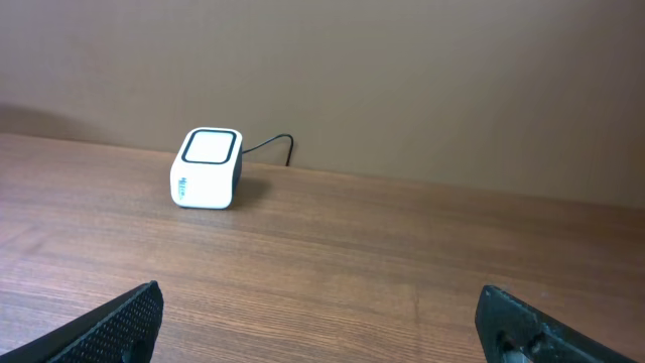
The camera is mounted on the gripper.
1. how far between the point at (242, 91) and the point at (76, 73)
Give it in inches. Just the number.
13.1
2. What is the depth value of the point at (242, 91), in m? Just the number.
0.595
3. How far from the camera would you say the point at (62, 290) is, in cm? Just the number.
32.6
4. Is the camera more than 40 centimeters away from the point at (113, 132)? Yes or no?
yes
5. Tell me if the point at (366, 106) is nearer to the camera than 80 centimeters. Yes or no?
yes
